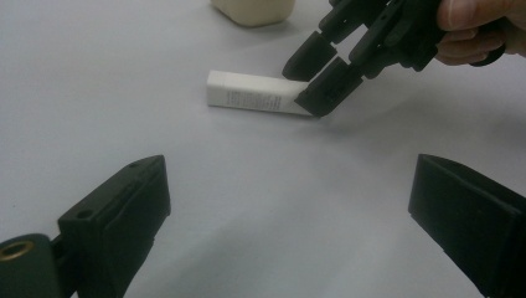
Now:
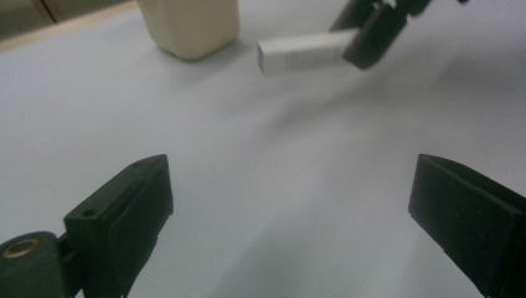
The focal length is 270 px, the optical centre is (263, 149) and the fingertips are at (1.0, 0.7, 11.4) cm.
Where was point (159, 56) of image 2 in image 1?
[213, 15]
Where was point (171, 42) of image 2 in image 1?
[229, 4]
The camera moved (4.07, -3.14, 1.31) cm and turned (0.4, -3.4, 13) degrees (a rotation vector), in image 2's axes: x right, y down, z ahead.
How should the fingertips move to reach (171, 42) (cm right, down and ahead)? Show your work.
Match in image 1: (229, 4)
Lens distortion: small
Without the rotation = (229, 4) rotated by (-0.4, 3.4, -13) degrees = (214, 17)
Parallax in x = 214 − 171 = 43 px
Pixels from centre = 214 − 263 = -49 px
Depth = (focal length × move right − pixels from centre × move ahead) / parallax = (270 × 4.07 − (-49) × 1.31) / 43 = (1098.9 − (-64.19)) / 43 = 1163.09 / 43 = 27.0 cm
Right of the camera = (x − centre x) × depth / focal length = (171 − 263) × 27.0 / 270 = -9.2 cm
Down from the camera = (y − centre y) × depth / focal length = (42 − 149) × 27.0 / 270 = -10.7 cm
From the fingertips = (right, down, depth) − fingertips = (-9.2, -10.7, 27.0) − (1.0, 0.7, 11.4) = (-10.2, -11.4, 15.6) cm
Is that point where the fingertips would close? no
